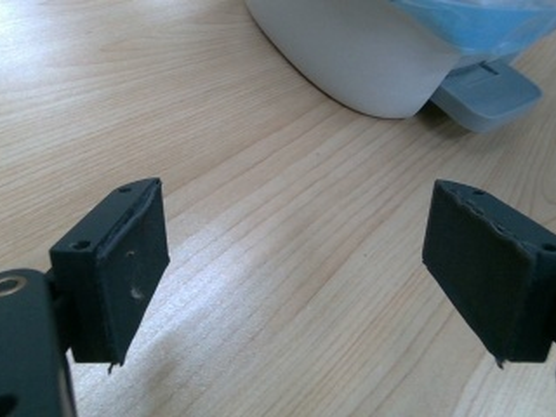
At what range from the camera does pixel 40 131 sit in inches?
6.81

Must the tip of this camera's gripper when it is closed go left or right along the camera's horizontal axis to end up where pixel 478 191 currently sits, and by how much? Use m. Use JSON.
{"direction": "right", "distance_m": 0.042}

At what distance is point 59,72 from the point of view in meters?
0.196

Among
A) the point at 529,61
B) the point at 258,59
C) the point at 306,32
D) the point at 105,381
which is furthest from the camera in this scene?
the point at 529,61

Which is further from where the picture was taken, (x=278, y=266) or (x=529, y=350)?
(x=278, y=266)

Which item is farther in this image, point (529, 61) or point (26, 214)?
point (529, 61)

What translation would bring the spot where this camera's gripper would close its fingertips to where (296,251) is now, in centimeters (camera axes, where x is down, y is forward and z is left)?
(1.7, 5.4, 0.0)

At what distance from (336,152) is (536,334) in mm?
143

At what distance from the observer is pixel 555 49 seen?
33.8 cm

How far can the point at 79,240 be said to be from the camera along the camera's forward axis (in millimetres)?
72

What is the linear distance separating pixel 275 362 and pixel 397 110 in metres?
0.157

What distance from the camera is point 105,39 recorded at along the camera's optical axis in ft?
0.718

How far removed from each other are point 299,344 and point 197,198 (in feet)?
0.252

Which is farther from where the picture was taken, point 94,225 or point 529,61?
point 529,61

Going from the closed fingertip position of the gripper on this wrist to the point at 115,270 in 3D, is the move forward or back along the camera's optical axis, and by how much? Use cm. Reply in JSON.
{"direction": "back", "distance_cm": 3.6}

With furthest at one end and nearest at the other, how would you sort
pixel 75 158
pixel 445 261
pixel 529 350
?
pixel 75 158 > pixel 445 261 > pixel 529 350

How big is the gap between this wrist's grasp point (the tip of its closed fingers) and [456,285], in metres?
0.044

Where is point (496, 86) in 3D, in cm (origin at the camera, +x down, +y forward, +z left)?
(-7.2, 22.2, -12.8)

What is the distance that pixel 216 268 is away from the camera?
15.4 centimetres

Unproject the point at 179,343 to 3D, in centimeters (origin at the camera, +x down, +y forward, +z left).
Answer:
(4.9, 13.5, 3.5)

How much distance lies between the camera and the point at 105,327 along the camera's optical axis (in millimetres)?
74

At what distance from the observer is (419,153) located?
21.9 cm

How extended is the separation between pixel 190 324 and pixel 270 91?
14.3 cm

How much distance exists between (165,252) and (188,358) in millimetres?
45

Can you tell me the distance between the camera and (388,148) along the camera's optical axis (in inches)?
8.51

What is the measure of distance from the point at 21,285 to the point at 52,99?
0.150 metres

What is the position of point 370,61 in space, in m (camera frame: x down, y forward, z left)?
(-0.077, 0.199, -0.049)
